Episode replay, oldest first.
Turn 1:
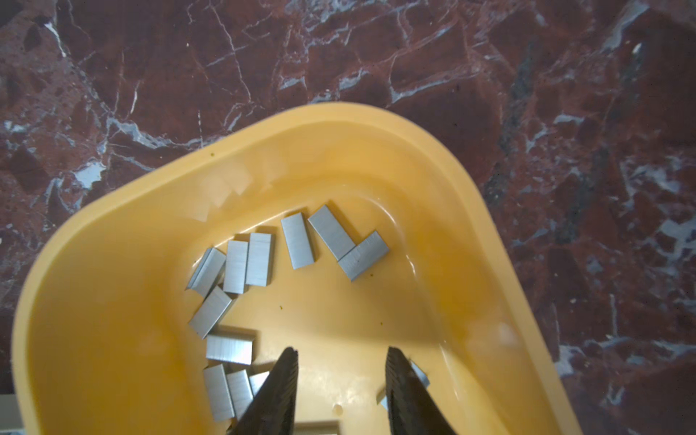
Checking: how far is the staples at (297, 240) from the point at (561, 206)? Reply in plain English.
Estimated: 5.6 in.
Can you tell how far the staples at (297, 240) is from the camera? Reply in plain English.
It's about 5.3 in away.
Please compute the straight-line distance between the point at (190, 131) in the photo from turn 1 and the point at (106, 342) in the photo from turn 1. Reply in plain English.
approx 4.4 in
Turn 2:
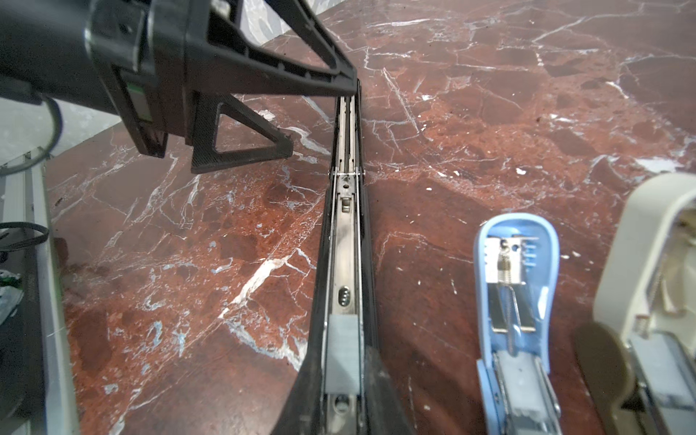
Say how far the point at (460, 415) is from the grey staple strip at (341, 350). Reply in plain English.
I'd say 2.7 in.
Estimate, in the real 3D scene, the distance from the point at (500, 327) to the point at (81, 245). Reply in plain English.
Best guess: 12.6 in.
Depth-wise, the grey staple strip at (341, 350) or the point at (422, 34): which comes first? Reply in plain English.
That would be the grey staple strip at (341, 350).
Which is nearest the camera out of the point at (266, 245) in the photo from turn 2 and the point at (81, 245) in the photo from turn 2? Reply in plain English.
The point at (266, 245) in the photo from turn 2 is closer.
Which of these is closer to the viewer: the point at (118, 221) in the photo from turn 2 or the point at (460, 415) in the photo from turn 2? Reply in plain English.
The closer one is the point at (460, 415) in the photo from turn 2.
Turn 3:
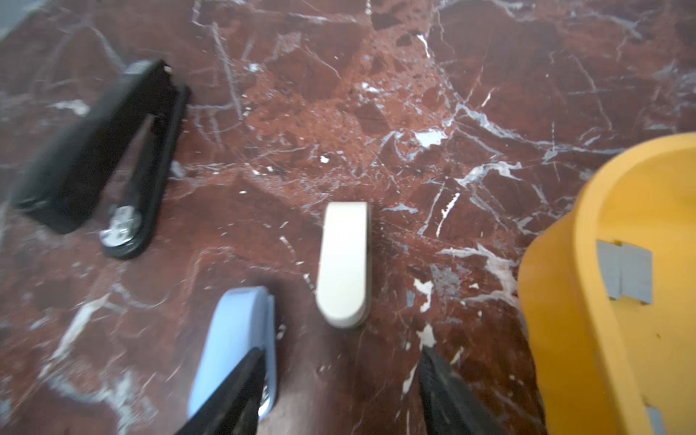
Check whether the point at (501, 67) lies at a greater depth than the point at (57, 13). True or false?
False
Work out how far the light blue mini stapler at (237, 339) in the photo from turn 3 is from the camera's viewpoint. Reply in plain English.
4.6 in or so.
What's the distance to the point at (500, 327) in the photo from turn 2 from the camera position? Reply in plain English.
Close to 4.0 in.
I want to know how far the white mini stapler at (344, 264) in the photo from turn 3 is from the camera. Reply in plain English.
The white mini stapler at (344, 264) in the photo from turn 3 sits about 4.5 in away.
